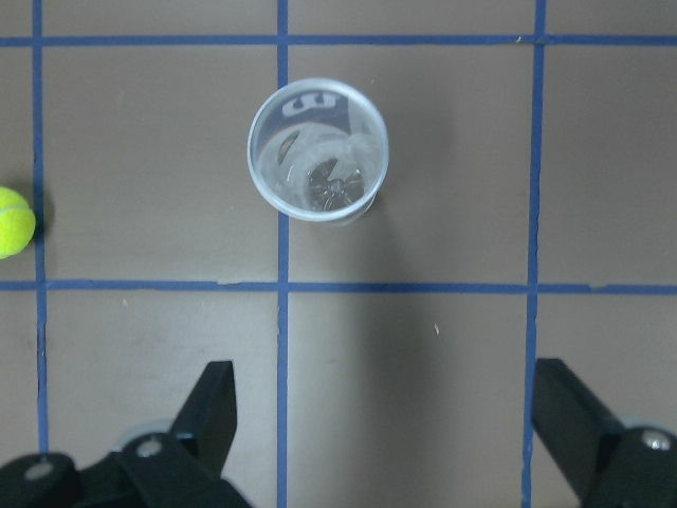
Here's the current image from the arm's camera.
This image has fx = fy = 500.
In three-dimensional space, how far apart are the surface at [635, 350] and the surface at [368, 26]?
A. 226 millimeters
B. 128 millimeters
C. 72 millimeters
D. 400 millimeters
D. 400 millimeters
How far does the camera sit from the surface at [160, 308]?
A. 140 millimeters
B. 260 millimeters
C. 481 millimeters
C. 481 millimeters
Please compute the straight-line distance between the surface at [388, 382] and the surface at [223, 491].
A. 225 millimeters
B. 761 millimeters
C. 414 millimeters
C. 414 millimeters
How far apart are the surface at [182, 481] and the surface at [160, 308] in real space, point to point?
A. 425 millimeters
B. 75 millimeters
C. 134 millimeters
D. 238 millimeters
A. 425 millimeters
Which lies at the greater depth: the surface at [223, 491] or the surface at [635, 350]?
A. the surface at [635, 350]
B. the surface at [223, 491]
A. the surface at [635, 350]
